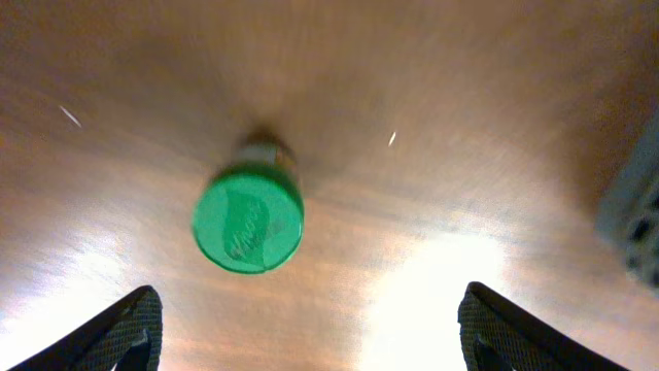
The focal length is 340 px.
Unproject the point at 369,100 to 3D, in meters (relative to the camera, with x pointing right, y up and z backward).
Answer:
(0.029, 0.065, -0.254)

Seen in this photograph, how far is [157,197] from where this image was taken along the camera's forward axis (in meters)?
0.270

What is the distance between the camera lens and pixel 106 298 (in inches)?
11.86

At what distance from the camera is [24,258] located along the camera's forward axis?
0.921 feet

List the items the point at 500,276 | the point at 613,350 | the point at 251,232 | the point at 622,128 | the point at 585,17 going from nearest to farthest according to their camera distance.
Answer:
the point at 251,232
the point at 585,17
the point at 622,128
the point at 500,276
the point at 613,350

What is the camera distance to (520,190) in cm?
29.2

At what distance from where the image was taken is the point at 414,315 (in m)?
0.336

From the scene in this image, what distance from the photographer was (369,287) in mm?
319

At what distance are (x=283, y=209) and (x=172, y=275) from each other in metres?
0.170

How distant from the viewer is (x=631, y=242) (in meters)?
0.278

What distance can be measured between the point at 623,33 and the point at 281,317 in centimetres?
37.0

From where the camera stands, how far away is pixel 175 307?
0.310m

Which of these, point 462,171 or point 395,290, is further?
point 395,290

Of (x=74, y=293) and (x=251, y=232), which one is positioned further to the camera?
(x=74, y=293)

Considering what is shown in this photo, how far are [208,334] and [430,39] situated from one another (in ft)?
1.073

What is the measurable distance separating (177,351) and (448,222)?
29.2 cm

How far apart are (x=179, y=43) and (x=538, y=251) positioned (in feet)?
1.165

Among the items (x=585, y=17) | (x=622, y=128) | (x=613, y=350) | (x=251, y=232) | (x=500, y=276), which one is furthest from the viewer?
(x=613, y=350)

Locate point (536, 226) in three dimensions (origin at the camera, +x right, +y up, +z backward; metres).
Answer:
(0.191, -0.037, -0.308)

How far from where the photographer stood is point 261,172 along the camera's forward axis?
0.188 metres

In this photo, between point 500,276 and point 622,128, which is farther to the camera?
point 500,276

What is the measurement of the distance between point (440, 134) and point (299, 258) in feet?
0.527

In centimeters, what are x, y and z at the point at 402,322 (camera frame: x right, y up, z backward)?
(7.2, -13.7, -33.8)
